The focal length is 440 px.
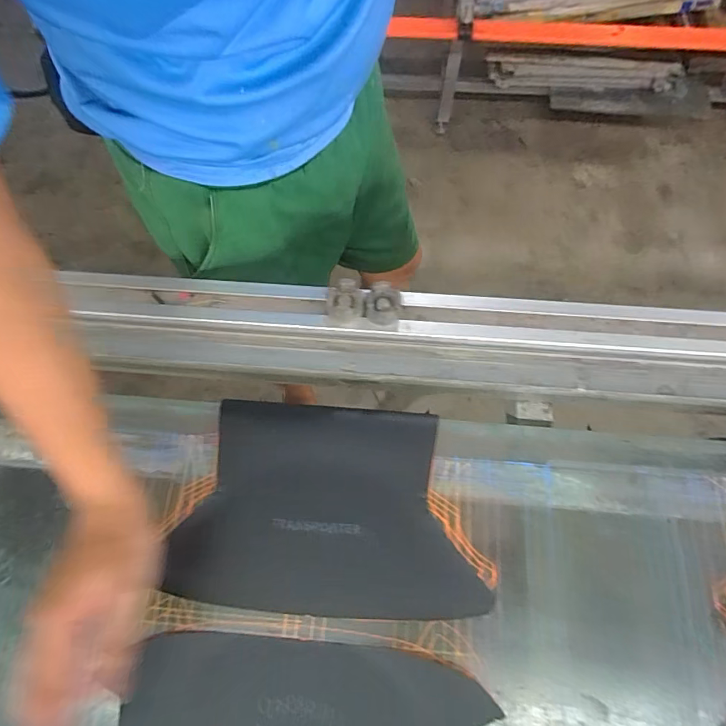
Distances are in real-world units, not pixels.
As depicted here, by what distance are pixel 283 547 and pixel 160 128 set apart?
1.193 feet

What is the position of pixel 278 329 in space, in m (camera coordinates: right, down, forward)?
(-0.090, -0.034, 0.463)

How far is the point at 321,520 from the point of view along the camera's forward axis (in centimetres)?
40.0

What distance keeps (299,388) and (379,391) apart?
0.221 meters

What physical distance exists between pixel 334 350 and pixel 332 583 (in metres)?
0.225

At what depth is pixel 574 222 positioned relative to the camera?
148.8 cm

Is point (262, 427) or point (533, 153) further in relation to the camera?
point (533, 153)

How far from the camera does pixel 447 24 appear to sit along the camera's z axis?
1214 millimetres

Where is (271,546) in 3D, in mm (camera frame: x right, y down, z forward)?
(-84, 169, 392)

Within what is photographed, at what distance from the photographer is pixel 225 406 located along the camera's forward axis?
0.442 m

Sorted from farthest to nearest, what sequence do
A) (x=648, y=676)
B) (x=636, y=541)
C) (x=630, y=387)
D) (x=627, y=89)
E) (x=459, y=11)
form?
(x=627, y=89)
(x=459, y=11)
(x=630, y=387)
(x=636, y=541)
(x=648, y=676)

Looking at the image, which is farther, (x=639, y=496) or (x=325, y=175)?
(x=325, y=175)

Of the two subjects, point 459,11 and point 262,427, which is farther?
point 459,11

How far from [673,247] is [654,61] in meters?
0.535

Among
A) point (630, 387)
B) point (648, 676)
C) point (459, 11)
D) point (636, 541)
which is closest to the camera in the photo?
point (648, 676)

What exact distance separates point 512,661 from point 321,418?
10.46 inches

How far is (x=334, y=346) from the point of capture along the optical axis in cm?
46.5

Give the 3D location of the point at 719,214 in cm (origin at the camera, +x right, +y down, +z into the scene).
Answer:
(116.2, -47.9, 149.0)

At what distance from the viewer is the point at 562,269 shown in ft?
4.460

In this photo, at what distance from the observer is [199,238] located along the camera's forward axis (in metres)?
0.448

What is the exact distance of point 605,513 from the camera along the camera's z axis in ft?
1.335

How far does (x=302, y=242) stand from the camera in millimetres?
539

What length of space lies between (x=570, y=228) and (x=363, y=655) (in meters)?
1.489
